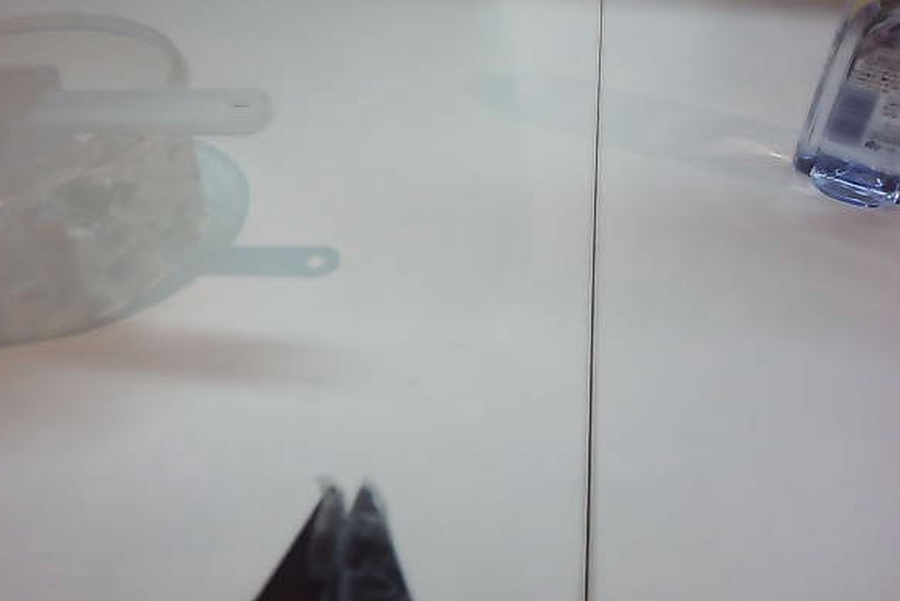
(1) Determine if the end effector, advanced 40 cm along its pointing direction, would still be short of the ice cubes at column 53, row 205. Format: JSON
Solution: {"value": false}
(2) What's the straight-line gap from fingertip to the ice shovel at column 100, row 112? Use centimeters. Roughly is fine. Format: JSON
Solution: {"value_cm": 22}
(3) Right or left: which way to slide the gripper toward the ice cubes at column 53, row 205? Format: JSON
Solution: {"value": "left"}
